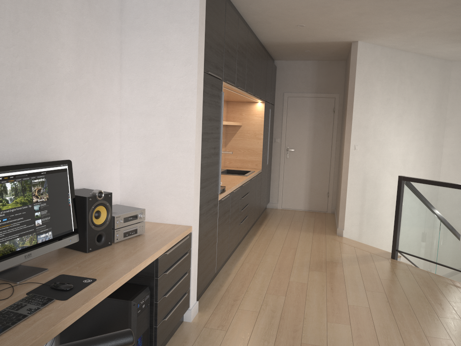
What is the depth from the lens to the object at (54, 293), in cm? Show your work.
Opposite edges: (26, 293), (96, 279)
True size across the line of sight: about 32.2 cm
Size in pixels = sqrt((96 - 26)^2 + (293 - 279)^2) = 71 px
Focal length: about 400 px
Depth = focal length * true size / size in pixels = 400 * 32.2 / 71 = 181.4 cm
